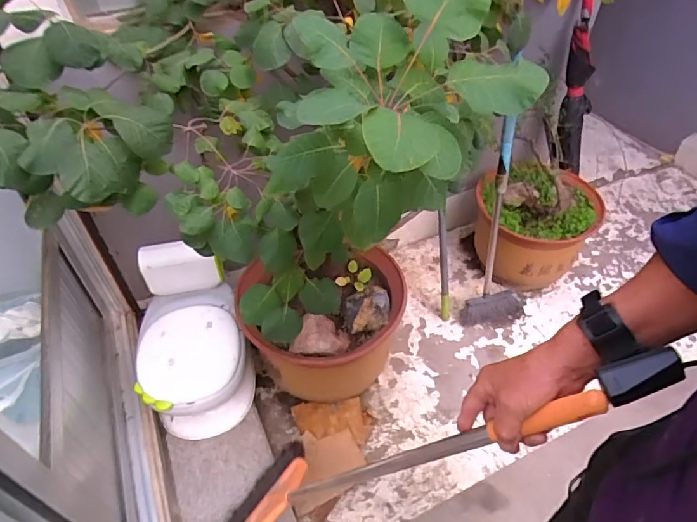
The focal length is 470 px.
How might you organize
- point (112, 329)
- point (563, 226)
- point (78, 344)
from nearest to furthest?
point (78, 344) → point (112, 329) → point (563, 226)

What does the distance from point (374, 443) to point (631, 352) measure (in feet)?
3.14

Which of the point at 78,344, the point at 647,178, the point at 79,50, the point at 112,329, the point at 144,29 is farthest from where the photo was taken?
the point at 647,178

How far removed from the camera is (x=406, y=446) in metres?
1.28

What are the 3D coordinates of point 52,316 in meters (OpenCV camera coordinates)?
(-0.615, 0.115, 0.967)

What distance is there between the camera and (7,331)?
1.12 meters

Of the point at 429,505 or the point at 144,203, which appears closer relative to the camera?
the point at 144,203

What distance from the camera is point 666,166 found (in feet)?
7.05

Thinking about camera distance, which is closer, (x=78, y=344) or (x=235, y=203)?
(x=235, y=203)

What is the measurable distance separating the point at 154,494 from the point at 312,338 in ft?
1.62

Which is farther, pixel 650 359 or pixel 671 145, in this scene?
pixel 671 145

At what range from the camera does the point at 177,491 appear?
3.679ft

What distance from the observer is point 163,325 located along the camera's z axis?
1.21 meters

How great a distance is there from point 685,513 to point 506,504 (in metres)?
1.04

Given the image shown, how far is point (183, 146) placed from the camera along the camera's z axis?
871 mm

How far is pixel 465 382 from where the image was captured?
1.42 meters

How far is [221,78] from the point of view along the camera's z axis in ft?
3.04

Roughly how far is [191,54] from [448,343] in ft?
3.61

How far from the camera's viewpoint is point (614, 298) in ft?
1.47

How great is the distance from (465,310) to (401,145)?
4.170 feet

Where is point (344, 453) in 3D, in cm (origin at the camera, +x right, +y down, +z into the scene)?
(-1.1, 50.2, 121.0)

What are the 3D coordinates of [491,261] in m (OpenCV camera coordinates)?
(0.483, 0.003, 1.565)

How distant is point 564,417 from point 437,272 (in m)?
1.27
